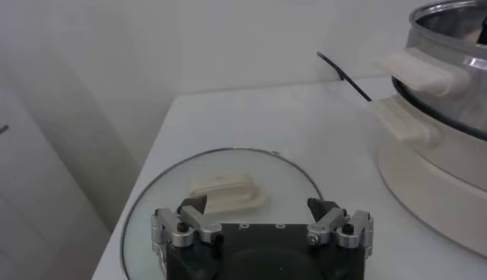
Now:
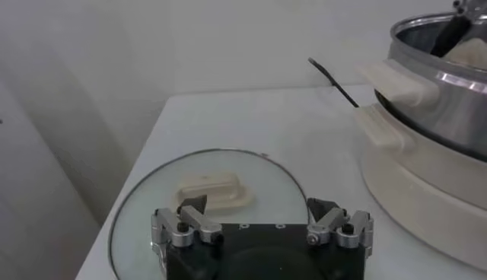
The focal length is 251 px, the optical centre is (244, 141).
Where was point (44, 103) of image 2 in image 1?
[51, 107]
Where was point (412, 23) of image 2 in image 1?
[432, 9]
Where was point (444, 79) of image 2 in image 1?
[472, 65]
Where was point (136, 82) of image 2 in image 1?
[142, 83]
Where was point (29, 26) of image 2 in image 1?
[34, 30]
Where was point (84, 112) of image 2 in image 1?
[91, 115]
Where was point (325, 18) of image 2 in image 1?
[333, 11]
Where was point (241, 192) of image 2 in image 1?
[255, 192]
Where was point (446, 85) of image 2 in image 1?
[476, 71]
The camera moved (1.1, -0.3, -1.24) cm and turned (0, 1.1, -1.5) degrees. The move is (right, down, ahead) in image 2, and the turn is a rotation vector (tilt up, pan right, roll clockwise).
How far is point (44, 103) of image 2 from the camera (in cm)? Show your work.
In image 1: (51, 107)
Lens distortion: small
Without the rotation = (51, 107) rotated by (0, -1.1, 1.5) degrees = (44, 101)
Disparity in y = 101 - 103 = -2 px, too small to triangulate
Depth ≈ 67.6 cm
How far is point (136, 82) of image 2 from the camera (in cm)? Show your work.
In image 1: (142, 83)
Lens distortion: small
Without the rotation = (142, 83) rotated by (0, -1.1, 1.5) degrees = (138, 80)
Disparity in x = 138 - 136 = 2 px, too small to triangulate
Depth ≈ 65.3 cm
